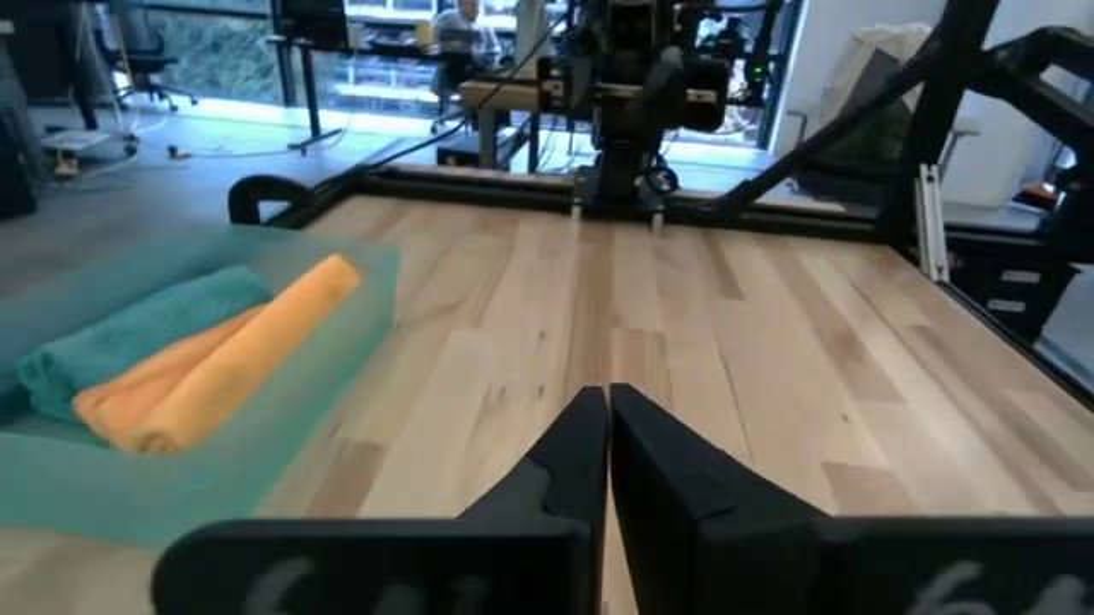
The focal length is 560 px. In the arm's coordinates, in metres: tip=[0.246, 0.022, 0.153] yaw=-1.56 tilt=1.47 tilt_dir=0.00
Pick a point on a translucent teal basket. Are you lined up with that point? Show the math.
Translucent teal basket: at (96, 492)
Where the gripper would land if it went straight down: below the image
Gap right in the image: about -0.200 m
Gap up in the image: about 0.090 m
Image right, in the arm's axes = (cos(yaw), sin(yaw)) = (cos(-1.56), sin(-1.56)) = (0.011, -1.000)
Image up, in the arm's axes = (-sin(yaw), cos(yaw)) = (1.000, 0.011)
Move = gap right * image right + gap up * image up = -0.200 * (0.011, -1.000) + 0.090 * (1.000, 0.011) = (0.088, 0.201) m
Goal = tip + move = (0.246, 0.022) + (0.088, 0.201) = (0.334, 0.223) m
Length of the move = sqrt(0.088^2 + 0.201^2) = 0.219 m
Lined up (within 0.02 m)? 0.219 >= 0.02, so no
